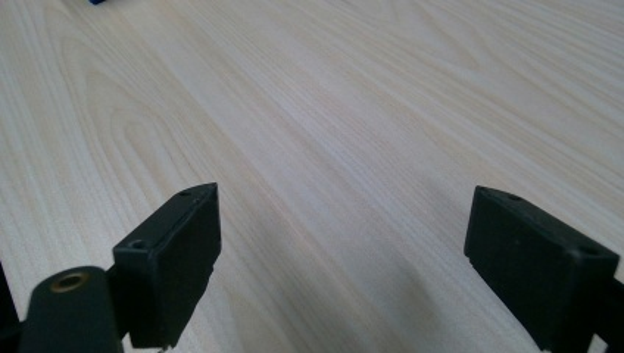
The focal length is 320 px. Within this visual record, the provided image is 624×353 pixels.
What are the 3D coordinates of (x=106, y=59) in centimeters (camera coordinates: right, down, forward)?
(-12.4, -7.1, 19.2)

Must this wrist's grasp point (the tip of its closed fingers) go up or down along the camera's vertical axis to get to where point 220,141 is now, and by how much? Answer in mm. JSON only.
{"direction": "up", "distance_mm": 24}

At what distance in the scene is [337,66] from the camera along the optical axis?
18.1cm

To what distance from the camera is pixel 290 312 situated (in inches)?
4.82

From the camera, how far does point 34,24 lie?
0.210m

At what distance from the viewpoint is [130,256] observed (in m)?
0.061

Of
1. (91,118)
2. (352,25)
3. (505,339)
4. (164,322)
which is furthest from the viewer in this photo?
(352,25)

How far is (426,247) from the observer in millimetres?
132

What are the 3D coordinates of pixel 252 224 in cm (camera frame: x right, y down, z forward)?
(-2.6, 2.1, 14.0)

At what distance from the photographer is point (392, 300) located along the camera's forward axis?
4.84 inches

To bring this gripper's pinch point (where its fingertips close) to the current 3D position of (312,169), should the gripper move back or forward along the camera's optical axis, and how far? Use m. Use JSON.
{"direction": "forward", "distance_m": 0.039}

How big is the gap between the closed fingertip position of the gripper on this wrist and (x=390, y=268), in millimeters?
42

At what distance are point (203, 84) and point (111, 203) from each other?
79mm

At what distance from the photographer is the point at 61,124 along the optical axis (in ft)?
0.557

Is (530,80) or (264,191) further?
(530,80)

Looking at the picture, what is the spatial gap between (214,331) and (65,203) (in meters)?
0.094

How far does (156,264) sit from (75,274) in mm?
16

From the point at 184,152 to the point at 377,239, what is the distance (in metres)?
0.101

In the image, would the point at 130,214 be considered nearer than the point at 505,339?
No

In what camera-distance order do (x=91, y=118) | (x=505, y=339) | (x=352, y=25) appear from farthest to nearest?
(x=352, y=25)
(x=91, y=118)
(x=505, y=339)

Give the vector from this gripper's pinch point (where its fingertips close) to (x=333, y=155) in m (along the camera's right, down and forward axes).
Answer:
(0.002, -0.017, 0.042)

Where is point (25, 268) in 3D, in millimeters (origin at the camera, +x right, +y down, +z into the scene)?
(-120, 39, 134)

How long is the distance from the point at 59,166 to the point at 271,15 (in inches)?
5.82

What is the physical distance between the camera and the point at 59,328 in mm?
48

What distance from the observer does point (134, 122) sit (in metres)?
0.168

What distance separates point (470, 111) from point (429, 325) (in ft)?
0.350
